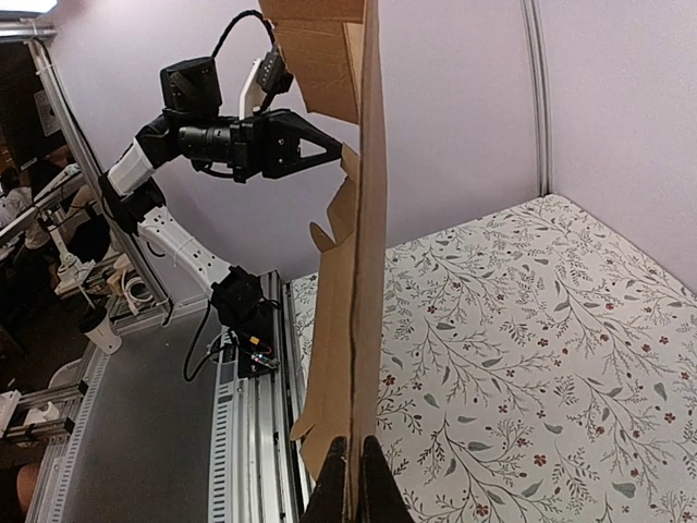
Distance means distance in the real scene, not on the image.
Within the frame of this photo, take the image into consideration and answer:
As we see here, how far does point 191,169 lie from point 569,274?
78.0cm

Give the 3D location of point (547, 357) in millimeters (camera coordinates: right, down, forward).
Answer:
(297, 149, 494)

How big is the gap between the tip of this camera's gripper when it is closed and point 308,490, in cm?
42.1

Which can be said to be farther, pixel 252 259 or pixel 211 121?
pixel 252 259

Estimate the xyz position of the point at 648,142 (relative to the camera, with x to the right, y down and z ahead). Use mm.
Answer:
(539, -211, 497)

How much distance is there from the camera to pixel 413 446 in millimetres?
446

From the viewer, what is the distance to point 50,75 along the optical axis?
515 mm

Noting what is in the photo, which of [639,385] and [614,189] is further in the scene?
[614,189]

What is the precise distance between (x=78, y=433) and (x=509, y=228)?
41.11 inches

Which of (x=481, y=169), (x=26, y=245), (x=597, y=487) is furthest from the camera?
(x=26, y=245)

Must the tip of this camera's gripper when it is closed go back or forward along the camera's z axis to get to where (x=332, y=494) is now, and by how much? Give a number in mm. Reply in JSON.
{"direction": "back", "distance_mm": 28}

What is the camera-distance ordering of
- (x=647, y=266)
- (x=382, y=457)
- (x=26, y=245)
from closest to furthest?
1. (x=382, y=457)
2. (x=647, y=266)
3. (x=26, y=245)

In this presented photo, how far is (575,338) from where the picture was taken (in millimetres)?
502

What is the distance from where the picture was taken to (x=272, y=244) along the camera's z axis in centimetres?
84.3

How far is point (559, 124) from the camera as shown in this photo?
74.5cm

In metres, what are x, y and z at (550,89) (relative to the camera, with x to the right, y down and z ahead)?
(0.471, -0.398, 0.724)

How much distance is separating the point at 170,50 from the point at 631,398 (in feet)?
3.152

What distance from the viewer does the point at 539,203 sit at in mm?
834

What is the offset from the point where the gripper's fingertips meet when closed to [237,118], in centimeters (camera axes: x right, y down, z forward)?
(-12.6, -20.9, 28.7)

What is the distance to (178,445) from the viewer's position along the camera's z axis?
523mm

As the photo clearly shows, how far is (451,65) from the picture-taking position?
2.295 ft

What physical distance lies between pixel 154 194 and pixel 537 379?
0.693 meters

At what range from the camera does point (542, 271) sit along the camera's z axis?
2.110 feet

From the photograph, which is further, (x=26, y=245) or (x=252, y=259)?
(x=26, y=245)

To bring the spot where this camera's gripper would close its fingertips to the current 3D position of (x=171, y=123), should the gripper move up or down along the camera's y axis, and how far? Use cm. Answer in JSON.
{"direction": "up", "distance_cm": 21.9}

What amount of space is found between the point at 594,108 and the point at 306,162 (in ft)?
2.067

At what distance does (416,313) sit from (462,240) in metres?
0.236
